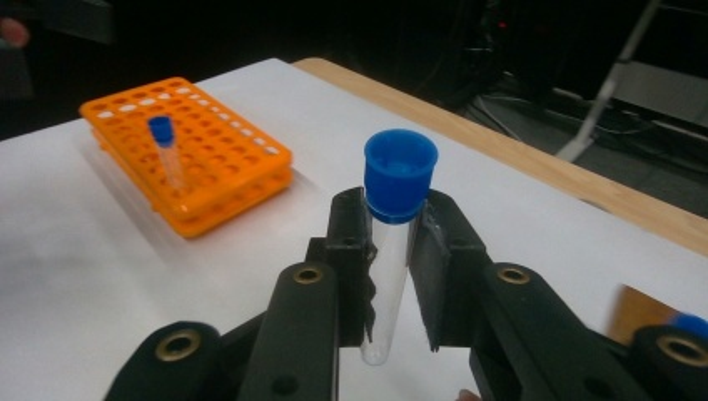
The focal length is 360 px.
[request] From the camera's view, to reach the blue cap at [399, 151], which way must the orange rack at [234, 162] travel horizontally?
(a) right (b) left
[reply] (a) right
[request] If a person carried the blue cap at [399, 151] to the orange rack at [234, 162], would they be moving it farther from the camera or closer to the camera?
(a) closer (b) farther
[reply] (b) farther
[request] Is the blue cap at [399, 151] too wide for the fingers, given they open to 2.9cm?
(a) Yes (b) No
[reply] (b) No
[request] Give the horizontal direction the blue-capped test tube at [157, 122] has to move in to be centred in the image.
(a) right (b) left
[reply] (a) right
[request] Thinking about the blue cap at [399, 151], would the blue-capped test tube need to go farther away from the camera or closer to the camera to end up in the same spot?
(a) closer (b) farther
[reply] (a) closer
